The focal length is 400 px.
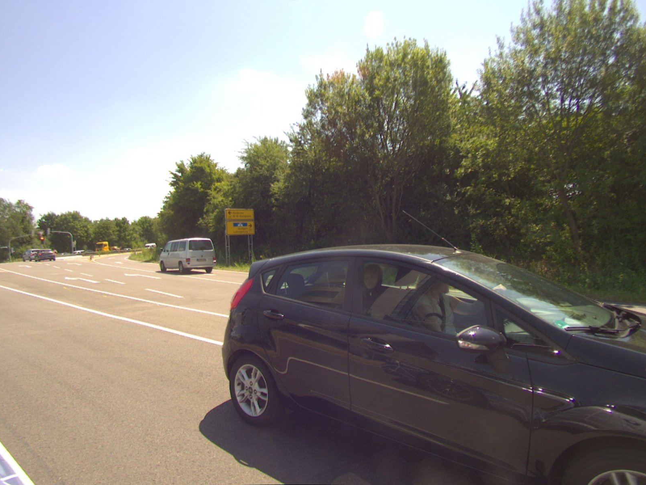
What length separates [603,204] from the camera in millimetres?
15935

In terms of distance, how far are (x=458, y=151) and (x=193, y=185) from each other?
2739cm

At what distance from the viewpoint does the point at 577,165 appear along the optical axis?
15.7 meters

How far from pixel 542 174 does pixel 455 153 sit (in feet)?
19.3

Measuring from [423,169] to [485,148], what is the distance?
7480 millimetres

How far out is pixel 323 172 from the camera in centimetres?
2617

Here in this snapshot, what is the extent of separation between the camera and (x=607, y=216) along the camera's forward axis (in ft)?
55.3

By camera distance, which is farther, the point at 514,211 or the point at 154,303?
the point at 514,211

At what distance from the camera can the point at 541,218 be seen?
18230mm

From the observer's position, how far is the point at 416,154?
2259 centimetres

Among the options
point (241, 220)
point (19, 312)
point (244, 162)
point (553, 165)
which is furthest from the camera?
point (244, 162)

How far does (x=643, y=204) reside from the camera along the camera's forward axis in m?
15.6

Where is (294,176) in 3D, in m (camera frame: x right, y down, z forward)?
(-1.92, -4.32, 27.17)

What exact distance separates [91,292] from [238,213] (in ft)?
52.8

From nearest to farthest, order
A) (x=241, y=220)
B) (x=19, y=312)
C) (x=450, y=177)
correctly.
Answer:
(x=19, y=312), (x=450, y=177), (x=241, y=220)

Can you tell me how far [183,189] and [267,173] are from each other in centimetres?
1375

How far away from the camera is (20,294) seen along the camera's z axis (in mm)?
12822

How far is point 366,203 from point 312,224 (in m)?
5.96

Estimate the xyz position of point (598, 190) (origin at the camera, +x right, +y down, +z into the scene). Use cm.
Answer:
(1023, -188, 1573)

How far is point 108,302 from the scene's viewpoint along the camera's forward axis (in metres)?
10.6

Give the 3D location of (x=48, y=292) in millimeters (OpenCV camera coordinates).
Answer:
(-9329, 1641, 13091)

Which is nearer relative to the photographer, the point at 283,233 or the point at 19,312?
the point at 19,312

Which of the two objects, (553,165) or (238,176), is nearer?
(553,165)
